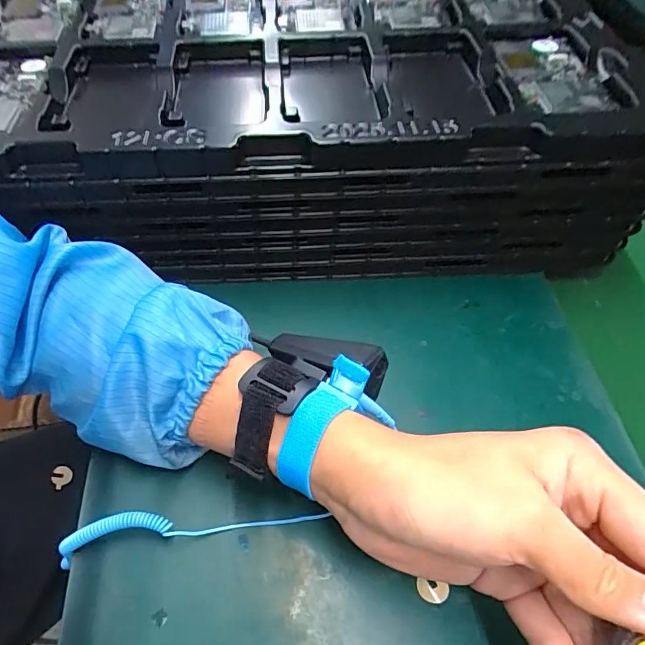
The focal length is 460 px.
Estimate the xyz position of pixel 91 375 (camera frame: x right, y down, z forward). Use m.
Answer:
(-0.140, 0.033, 0.264)

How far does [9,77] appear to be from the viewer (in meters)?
0.361

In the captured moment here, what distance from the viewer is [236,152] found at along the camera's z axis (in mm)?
320

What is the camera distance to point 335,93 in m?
0.426

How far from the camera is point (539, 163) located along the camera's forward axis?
1.134ft

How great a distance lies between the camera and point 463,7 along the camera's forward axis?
462 mm

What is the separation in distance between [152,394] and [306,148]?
0.195 meters

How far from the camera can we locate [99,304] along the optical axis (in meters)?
0.273

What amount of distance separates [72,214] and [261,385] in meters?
0.203

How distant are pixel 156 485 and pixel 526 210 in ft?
1.092

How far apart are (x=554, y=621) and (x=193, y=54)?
18.22 inches

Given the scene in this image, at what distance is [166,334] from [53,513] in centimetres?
27.2

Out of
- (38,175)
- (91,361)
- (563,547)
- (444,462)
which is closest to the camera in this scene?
(563,547)

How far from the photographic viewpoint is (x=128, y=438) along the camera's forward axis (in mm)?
258

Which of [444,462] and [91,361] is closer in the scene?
[444,462]

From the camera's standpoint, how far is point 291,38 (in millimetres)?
433

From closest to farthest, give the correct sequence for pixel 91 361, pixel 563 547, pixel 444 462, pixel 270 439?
pixel 563 547 → pixel 444 462 → pixel 270 439 → pixel 91 361

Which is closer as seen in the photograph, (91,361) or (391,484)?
(391,484)

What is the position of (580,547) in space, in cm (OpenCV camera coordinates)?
(9.3, 8.3, 16.8)

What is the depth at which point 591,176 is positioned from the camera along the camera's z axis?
35.6cm

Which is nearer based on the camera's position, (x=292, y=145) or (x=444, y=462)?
(x=444, y=462)

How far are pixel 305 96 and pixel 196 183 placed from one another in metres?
0.143

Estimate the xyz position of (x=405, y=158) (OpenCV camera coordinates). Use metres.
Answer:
(0.054, -0.107, 0.333)
